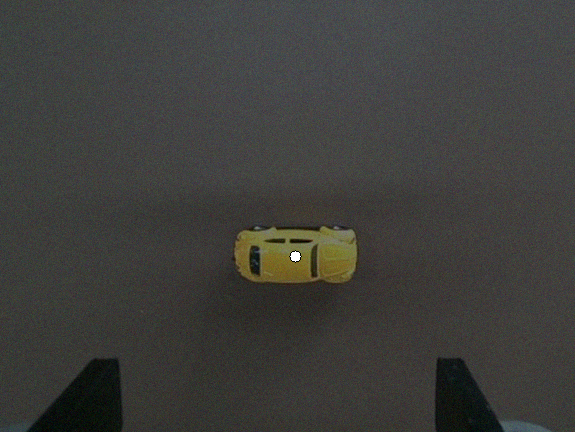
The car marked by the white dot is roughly 1.8 inches across.
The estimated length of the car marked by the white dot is 4.1 inches.
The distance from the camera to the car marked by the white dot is 17.2 inches.
